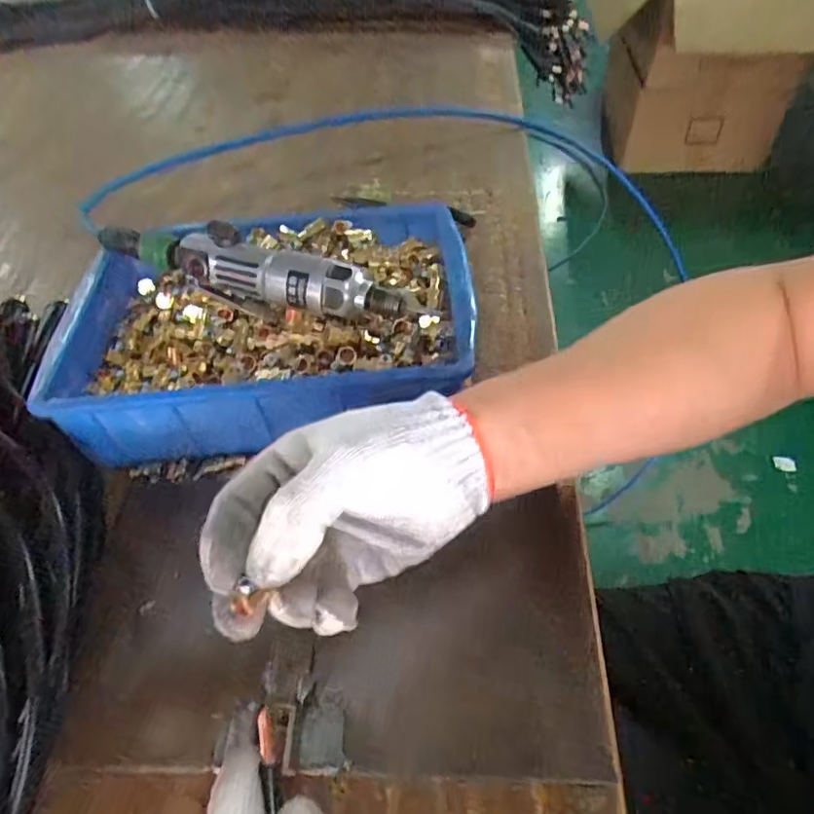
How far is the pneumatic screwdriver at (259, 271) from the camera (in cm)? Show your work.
Opposite edges: (115, 227), (399, 317)
Physical size across the line of sight ≈ 22.1 cm
Apparent size = √((399 - 115)² + (317 - 227)²) = 298 px
Focal length ≈ 580 px
Depth = focal length · physical size / apparent size = 580 · 22.1 / 298 = 43.0 cm
